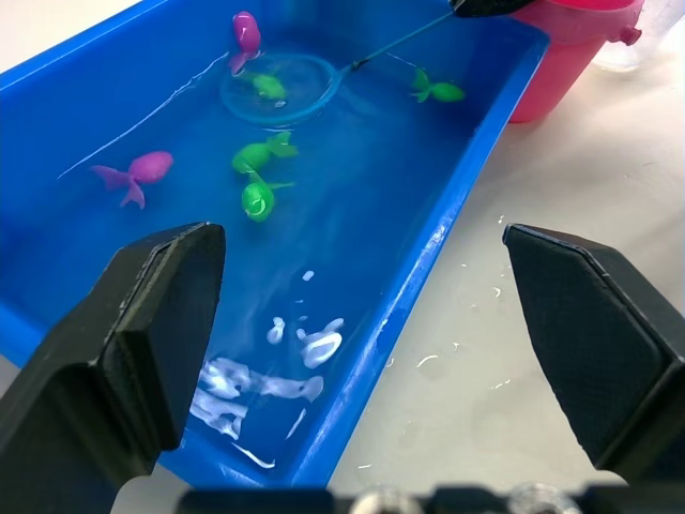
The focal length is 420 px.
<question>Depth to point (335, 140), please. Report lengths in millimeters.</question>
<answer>250mm.</answer>
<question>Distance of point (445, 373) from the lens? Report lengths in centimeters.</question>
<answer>21.0cm.</answer>
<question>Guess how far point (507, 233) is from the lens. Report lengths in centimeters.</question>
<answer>10.1cm.</answer>
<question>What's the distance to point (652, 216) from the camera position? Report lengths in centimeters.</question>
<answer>29.6cm.</answer>
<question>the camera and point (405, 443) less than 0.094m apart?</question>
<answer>No.</answer>
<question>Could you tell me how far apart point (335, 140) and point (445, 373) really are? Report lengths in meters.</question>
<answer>0.144m.</answer>
